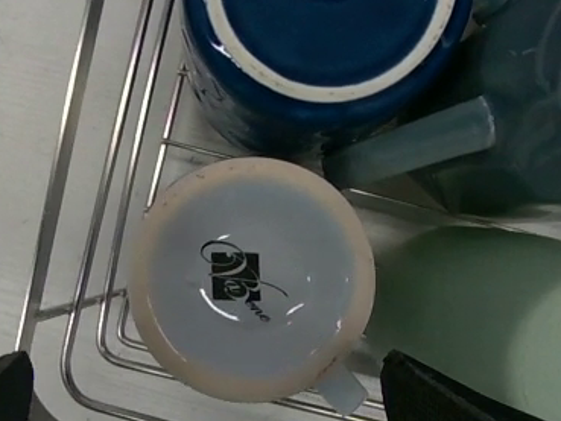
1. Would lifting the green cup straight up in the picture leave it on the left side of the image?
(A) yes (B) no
(B) no
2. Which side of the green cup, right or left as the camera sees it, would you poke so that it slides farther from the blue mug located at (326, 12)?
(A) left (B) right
(A) left
